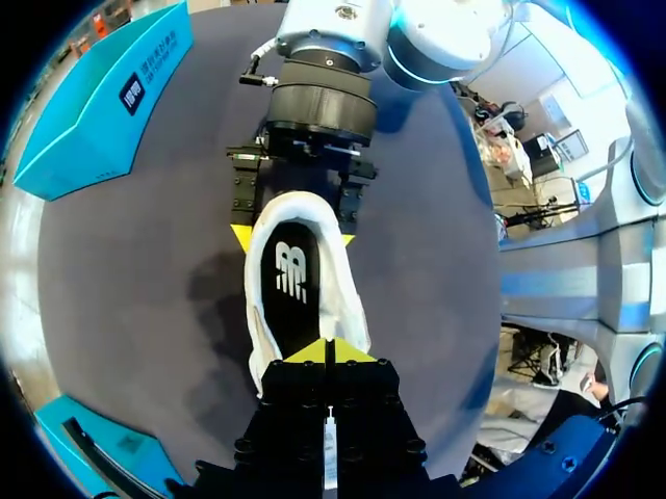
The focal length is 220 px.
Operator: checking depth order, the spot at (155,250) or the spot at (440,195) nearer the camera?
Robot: spot at (155,250)
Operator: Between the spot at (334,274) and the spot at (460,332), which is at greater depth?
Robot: spot at (460,332)
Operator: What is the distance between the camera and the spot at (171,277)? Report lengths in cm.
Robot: 21.3
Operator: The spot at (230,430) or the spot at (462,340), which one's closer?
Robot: spot at (230,430)
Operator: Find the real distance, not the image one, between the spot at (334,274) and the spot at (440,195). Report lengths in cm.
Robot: 24.6
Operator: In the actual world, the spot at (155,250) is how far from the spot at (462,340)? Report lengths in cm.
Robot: 47.2
